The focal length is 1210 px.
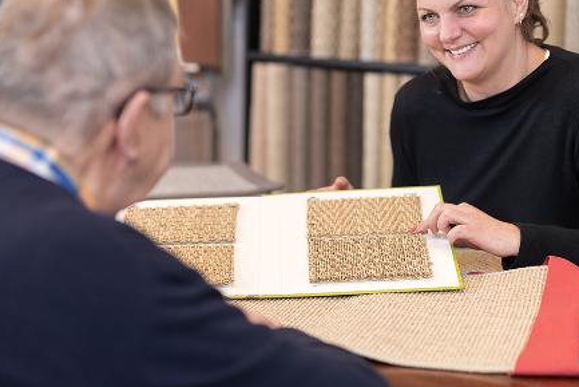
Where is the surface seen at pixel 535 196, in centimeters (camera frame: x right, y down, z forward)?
(48, 1, 238)

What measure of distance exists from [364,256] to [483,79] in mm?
710

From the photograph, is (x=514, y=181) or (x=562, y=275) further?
(x=514, y=181)

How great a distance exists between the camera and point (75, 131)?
119 centimetres

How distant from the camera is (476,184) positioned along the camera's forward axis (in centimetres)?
249

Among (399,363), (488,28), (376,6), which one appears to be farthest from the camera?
(376,6)

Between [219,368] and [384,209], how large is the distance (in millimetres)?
902

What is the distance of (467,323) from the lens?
1.65 meters

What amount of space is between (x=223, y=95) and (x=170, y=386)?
3.77m

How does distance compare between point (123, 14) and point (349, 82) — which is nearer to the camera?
point (123, 14)

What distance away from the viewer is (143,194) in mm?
1318

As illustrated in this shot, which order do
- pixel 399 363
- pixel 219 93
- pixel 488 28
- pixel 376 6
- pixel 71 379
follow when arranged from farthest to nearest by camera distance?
pixel 219 93, pixel 376 6, pixel 488 28, pixel 399 363, pixel 71 379

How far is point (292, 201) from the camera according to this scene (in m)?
2.07

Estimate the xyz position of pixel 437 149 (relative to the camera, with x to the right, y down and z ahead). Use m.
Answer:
(0.31, -0.09, 2.56)

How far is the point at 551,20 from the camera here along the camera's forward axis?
3.50 metres

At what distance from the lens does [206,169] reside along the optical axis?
3706 mm

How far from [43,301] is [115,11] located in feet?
0.96

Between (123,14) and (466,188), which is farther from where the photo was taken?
(466,188)

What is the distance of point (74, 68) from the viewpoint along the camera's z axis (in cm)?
117

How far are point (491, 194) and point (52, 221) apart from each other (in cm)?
148

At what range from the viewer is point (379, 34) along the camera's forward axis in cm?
400

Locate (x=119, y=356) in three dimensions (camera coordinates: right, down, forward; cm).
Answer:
(-15, 15, 109)

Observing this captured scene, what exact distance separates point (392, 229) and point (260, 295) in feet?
0.85
